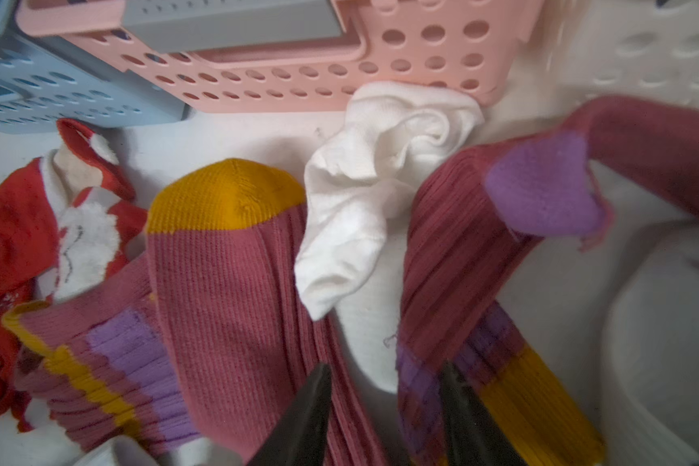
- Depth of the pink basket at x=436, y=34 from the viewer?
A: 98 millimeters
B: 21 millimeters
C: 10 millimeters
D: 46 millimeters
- A
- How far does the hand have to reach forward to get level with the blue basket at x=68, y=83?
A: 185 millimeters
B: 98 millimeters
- B
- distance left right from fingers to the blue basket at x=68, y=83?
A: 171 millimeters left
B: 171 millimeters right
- A
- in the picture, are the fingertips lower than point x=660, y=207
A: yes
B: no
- A
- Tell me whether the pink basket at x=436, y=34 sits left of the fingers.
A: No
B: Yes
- A
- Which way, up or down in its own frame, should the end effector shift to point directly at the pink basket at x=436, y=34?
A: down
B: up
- B
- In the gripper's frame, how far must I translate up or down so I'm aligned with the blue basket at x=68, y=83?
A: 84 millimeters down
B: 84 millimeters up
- B
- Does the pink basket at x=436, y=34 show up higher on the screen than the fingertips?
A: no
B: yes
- B
